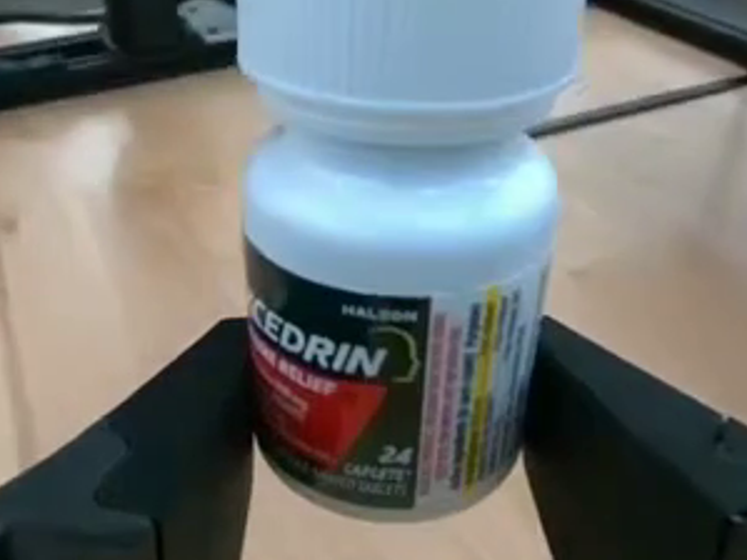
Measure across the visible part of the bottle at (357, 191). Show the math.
True size ≈ 3.2 cm
Edge pixels: (243, 191), (558, 191)
Apparent size = 558 − 243 = 315 px
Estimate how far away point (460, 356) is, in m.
0.080
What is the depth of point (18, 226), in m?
0.417
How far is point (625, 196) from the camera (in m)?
0.414
